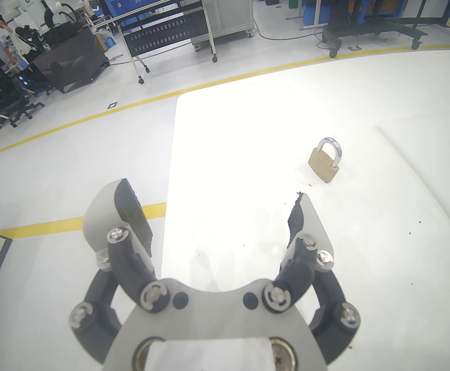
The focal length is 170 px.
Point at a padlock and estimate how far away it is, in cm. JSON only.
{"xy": [321, 162], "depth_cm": 23.6}
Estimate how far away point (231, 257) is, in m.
0.22
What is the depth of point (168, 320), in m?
0.06
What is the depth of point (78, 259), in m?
1.02
